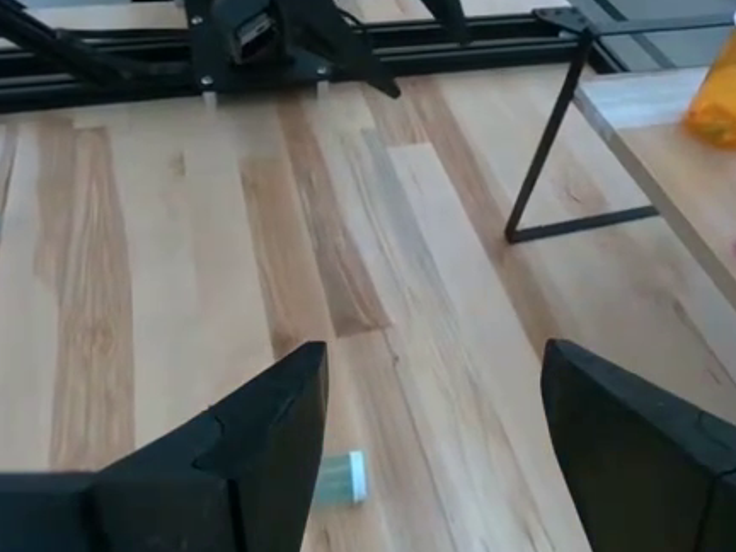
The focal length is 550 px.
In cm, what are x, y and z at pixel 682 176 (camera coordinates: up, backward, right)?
(5.2, -28.0, 16.4)

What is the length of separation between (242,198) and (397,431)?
227 millimetres

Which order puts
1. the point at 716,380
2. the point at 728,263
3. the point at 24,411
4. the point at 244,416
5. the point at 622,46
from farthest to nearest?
the point at 622,46, the point at 716,380, the point at 24,411, the point at 728,263, the point at 244,416

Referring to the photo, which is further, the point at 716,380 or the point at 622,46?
the point at 622,46

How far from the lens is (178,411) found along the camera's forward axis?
13.40 inches

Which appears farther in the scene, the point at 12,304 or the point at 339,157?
the point at 339,157

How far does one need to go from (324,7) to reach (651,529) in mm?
306

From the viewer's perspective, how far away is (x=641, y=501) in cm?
7.1

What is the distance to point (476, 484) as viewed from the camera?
32.4 centimetres

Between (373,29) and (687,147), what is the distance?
38.6cm

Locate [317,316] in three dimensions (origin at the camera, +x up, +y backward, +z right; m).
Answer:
(-0.028, -0.388, -0.035)

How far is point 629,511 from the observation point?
0.07 meters

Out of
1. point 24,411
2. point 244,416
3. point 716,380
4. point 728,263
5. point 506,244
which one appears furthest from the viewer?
point 506,244

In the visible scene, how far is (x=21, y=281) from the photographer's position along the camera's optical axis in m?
0.39

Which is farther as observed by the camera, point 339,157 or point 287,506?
point 339,157

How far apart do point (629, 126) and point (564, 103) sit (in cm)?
4.8

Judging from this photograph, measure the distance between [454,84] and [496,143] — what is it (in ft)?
0.32

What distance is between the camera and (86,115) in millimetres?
499

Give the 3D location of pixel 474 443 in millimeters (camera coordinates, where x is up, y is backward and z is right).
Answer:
(-103, -339, 66)

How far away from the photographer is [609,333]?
39.5cm

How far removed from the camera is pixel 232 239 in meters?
0.42

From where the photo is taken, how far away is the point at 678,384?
0.37 metres
